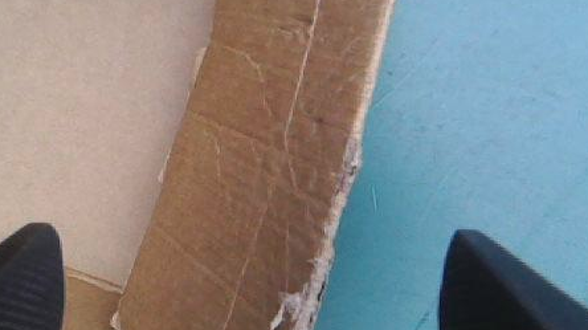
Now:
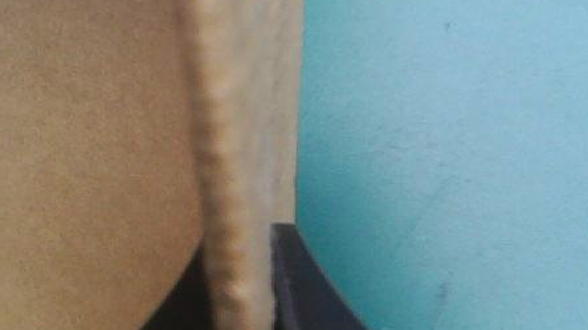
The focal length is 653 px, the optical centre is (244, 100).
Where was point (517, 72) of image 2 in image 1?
out of view
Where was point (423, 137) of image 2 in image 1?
[570, 84]
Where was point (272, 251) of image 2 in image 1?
on the gripper
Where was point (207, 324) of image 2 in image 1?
on the gripper
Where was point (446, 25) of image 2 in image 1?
out of view
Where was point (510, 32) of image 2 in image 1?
out of view
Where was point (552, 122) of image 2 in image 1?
out of view
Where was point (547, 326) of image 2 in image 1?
out of view
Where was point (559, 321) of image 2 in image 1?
out of view
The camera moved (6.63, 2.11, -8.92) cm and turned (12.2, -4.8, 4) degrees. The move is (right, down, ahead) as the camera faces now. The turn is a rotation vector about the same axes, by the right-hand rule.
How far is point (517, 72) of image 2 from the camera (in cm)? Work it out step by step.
Same point in image 1: out of view, so can't triangulate
Depth by eye ≈ 34.8 cm
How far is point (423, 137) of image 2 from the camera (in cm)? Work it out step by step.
Same point in image 1: (570, 84)
Lens distortion: small
Corrected for the turn = (570, 84) rotated by (-12.2, 4.8, -4) degrees = (650, 201)
Parallax in x = 650 − 423 = 227 px
Pixels from centre = 650 − 244 = 406 px
Depth = (focal length × move right − pixels from centre × move ahead) ÷ parallax = (653 × 6.63 − 406 × (-8.92)) ÷ 227 = (4329.39 − (-3621.52)) ÷ 227 = 7950.91 ÷ 227 = 35.0 cm
